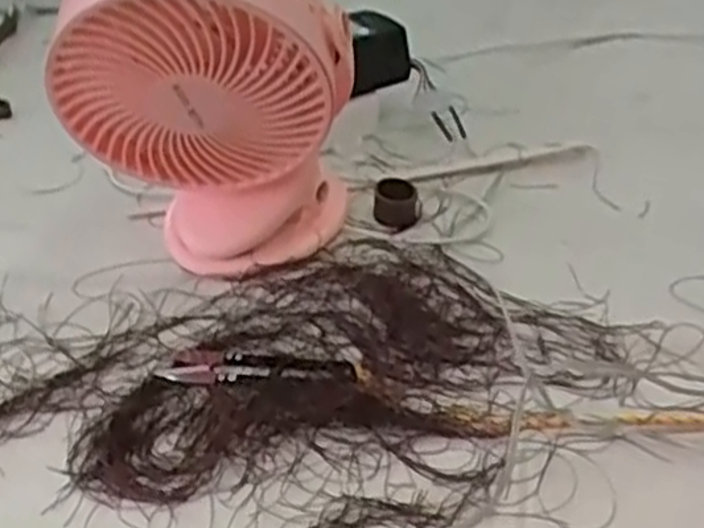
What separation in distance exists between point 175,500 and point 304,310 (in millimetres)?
133

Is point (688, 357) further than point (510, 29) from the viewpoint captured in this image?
No

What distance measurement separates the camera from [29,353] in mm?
456

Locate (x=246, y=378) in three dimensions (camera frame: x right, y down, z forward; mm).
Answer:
(-52, 56, 440)

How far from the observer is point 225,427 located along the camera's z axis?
0.414 meters

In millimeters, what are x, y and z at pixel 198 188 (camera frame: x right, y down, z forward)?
(-83, -41, 488)

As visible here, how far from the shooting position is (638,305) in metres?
0.482

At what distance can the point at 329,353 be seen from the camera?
0.456m

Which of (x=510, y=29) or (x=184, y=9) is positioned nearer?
(x=184, y=9)

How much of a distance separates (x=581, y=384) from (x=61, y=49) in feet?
0.955

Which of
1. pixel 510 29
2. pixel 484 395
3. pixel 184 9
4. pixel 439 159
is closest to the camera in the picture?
pixel 184 9

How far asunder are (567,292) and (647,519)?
130 millimetres

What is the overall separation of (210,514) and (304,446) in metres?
0.055

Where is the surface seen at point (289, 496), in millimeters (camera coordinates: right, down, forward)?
(-27, 101, 388)

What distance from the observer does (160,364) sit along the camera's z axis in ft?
1.486

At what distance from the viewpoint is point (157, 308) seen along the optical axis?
0.477 metres

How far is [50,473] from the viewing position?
1.303ft

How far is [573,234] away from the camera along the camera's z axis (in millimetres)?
537

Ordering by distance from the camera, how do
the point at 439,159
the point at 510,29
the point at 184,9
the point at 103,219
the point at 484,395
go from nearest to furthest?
1. the point at 184,9
2. the point at 484,395
3. the point at 103,219
4. the point at 439,159
5. the point at 510,29

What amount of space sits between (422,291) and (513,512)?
13.6 centimetres

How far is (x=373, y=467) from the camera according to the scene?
40.0cm

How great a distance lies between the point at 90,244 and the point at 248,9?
197 mm
